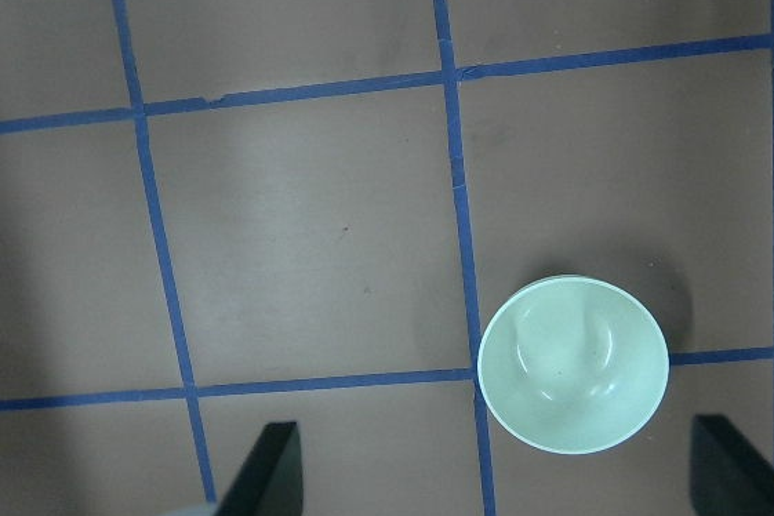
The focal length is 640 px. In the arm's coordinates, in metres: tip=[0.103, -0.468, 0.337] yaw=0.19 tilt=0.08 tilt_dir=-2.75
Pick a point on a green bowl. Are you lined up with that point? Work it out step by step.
Green bowl: pixel (571, 353)
Spot straight below the gripper: (495, 219)
Error right in the picture: about 0.060 m
Error up in the picture: about -0.108 m
Picture right, in the arm's axes = (cos(yaw), sin(yaw)) = (cos(0.19), sin(0.19)) = (0.982, 0.189)
Picture up, in the arm's axes = (-sin(yaw), cos(yaw)) = (-0.189, 0.982)
Move = error right * picture right + error up * picture up = 0.060 * (0.982, 0.189) + (-0.108) * (-0.189, 0.982) = (0.079, -0.095) m
Goal = tip + move = (0.103, -0.468) + (0.079, -0.095) = (0.182, -0.563) m
Distance to move = sqrt(0.079^2 + (-0.095)^2) = 0.124 m
Lined up (within 0.02 m)? 0.124 >= 0.02, so no
